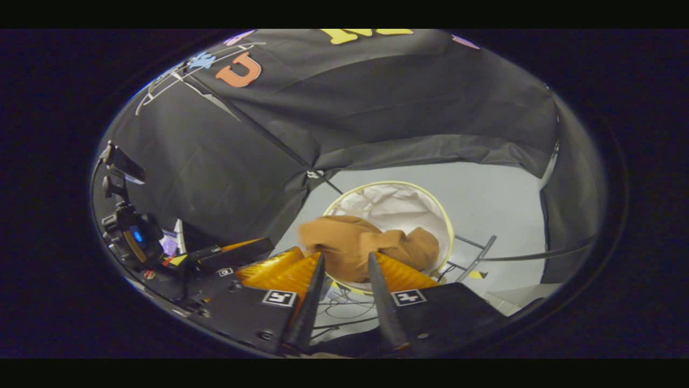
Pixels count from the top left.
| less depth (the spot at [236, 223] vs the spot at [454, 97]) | The spot at [454, 97] |
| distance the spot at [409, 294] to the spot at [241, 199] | 127.4 cm |
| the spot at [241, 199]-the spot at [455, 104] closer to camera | The spot at [455, 104] |
